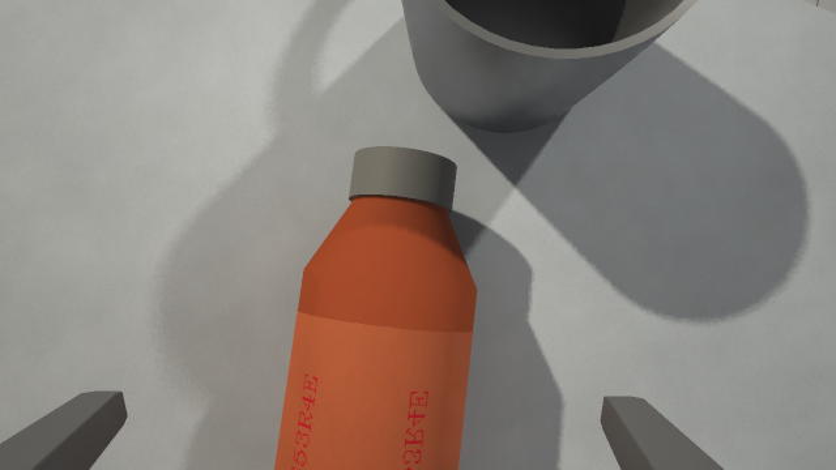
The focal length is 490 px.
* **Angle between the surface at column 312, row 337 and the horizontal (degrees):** 42
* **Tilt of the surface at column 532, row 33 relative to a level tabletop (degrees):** 0
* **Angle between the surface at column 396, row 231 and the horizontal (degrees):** 28
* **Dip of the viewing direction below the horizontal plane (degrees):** 84
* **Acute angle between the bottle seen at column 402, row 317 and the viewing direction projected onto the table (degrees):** 2
